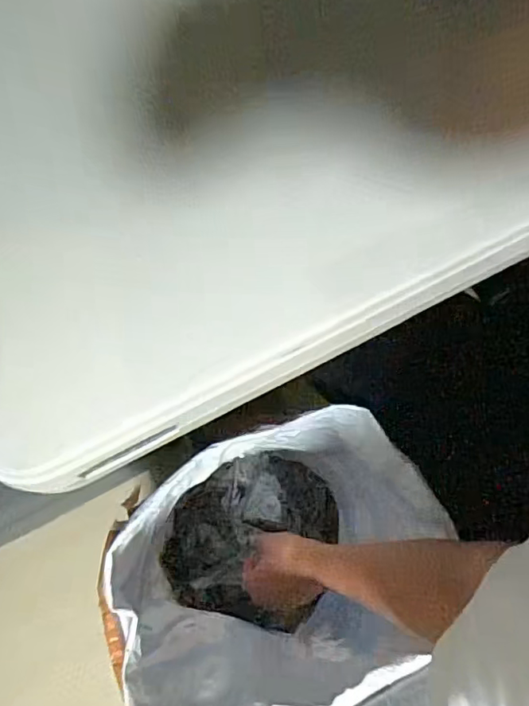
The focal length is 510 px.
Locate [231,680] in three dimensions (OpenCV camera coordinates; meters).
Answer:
(-0.029, 0.284, 0.444)

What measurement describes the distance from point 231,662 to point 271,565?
0.498ft

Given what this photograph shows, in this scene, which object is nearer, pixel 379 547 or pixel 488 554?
pixel 488 554

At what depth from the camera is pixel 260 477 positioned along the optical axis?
87.5 centimetres

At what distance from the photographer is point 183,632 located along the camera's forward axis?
57.7 centimetres

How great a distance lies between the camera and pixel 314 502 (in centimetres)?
88.2

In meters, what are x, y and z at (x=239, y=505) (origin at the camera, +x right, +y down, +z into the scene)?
(-0.044, 0.256, 0.864)

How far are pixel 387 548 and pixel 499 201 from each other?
31.3cm

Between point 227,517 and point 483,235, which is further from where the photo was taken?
point 227,517

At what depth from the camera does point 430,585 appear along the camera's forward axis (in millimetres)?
374

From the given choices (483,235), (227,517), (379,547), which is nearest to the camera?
(483,235)

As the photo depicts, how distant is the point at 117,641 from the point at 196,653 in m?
0.092

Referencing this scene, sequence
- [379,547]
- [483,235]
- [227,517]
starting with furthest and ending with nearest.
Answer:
[227,517] > [379,547] > [483,235]

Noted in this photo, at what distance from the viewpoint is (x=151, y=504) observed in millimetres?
448

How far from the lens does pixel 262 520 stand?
2.831 feet

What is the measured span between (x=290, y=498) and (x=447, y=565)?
0.503 meters

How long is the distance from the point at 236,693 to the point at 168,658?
4.74 inches

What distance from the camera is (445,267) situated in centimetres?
27.9

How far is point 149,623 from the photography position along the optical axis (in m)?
0.650

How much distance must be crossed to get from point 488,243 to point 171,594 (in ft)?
2.356

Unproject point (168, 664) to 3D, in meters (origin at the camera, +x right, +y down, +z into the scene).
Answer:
(-0.096, 0.308, 0.505)

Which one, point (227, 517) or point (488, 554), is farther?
point (227, 517)

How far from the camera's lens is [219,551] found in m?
0.838
